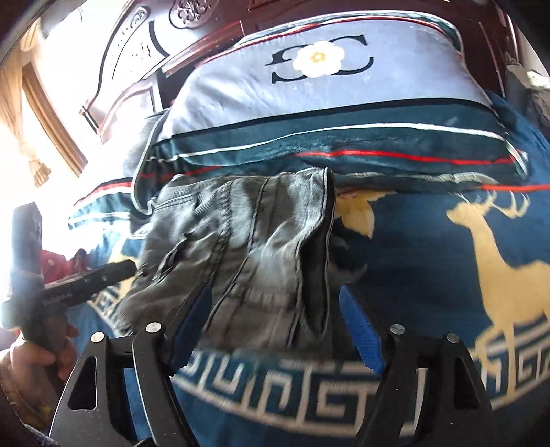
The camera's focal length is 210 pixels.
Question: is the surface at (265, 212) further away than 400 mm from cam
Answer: no

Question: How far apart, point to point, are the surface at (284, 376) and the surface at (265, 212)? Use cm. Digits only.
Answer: 14.6

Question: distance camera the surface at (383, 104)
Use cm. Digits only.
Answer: 20.8

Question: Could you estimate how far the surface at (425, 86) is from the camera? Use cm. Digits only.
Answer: 17.1

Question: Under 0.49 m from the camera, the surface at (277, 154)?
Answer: yes

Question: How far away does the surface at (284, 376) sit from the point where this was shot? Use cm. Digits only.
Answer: 14.6

